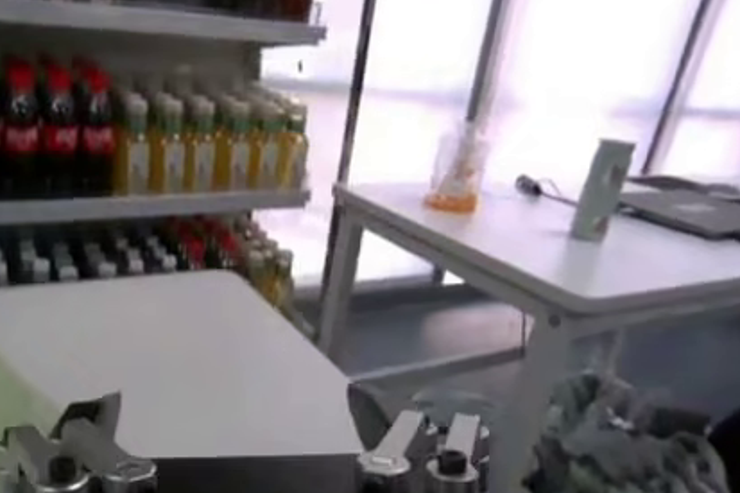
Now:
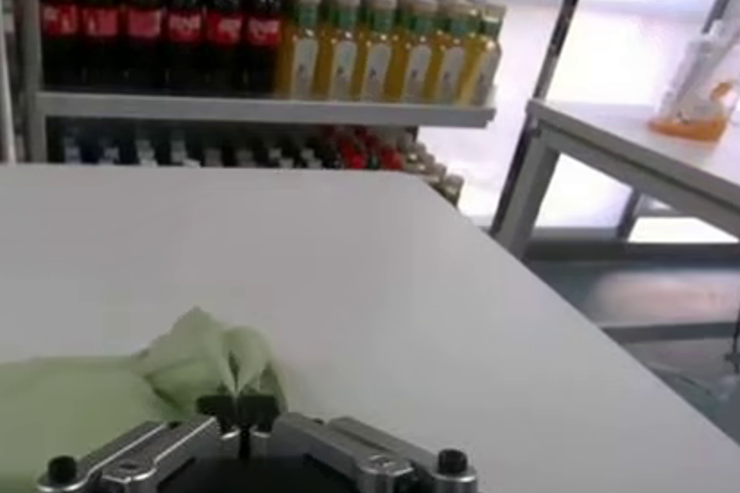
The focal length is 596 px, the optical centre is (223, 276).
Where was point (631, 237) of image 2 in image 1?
[444, 280]
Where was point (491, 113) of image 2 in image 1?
[308, 195]
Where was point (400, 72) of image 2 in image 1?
[226, 166]
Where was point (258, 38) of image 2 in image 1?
[94, 145]
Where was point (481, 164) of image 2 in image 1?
[311, 231]
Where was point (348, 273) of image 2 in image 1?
[178, 375]
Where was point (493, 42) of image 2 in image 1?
[301, 136]
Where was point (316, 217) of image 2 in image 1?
[150, 325]
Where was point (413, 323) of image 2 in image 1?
[231, 414]
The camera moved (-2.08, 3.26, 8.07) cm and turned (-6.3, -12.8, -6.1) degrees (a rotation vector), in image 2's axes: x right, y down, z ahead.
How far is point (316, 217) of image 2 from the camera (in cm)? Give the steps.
In image 1: (150, 325)
Lens distortion: small
With the camera's turn undone = (150, 325) rotated by (6.3, 12.8, 6.1) degrees = (282, 258)
Parallax in y = 258 - 217 = 41 px
Pixels from centre = 258 - 276 = -18 px
Depth = (focal length × move down - pixels from centre × move ahead) / parallax = (596 × 3.26 - (-18) × 8.07) / 41 = (1942.96 - (-145.26)) / 41 = 2088.22 / 41 = 50.9 cm
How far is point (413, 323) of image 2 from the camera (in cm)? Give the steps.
In image 1: (231, 414)
Lens distortion: small
With the camera's turn undone = (231, 414) rotated by (6.3, 12.8, 6.1) degrees = (354, 356)
Parallax in x = 354 - 413 = -59 px
Pixels from centre = 354 - 223 = 131 px
Depth = (focal length × move right - pixels from centre × move ahead) / parallax = (596 × (-2.08) - 131 × 8.07) / (-59) = (-1239.68 - 1057.17) / (-59) = -2296.85 / (-59) = 38.9 cm
